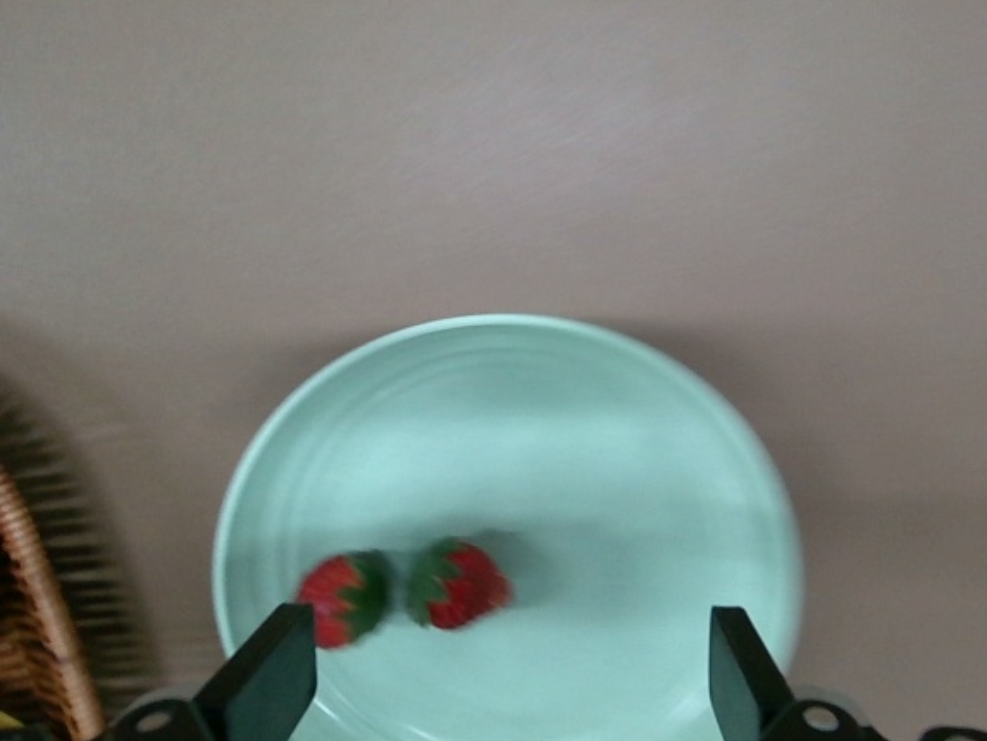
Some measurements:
The gap from the gripper tips to the plate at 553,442 is around 84mm.
The approach-axis offset between the TCP and the small red strawberry at 457,585 is 65mm.
The side-to-side move that centers the gripper on the small red strawberry at 457,585 is 24mm to the left.
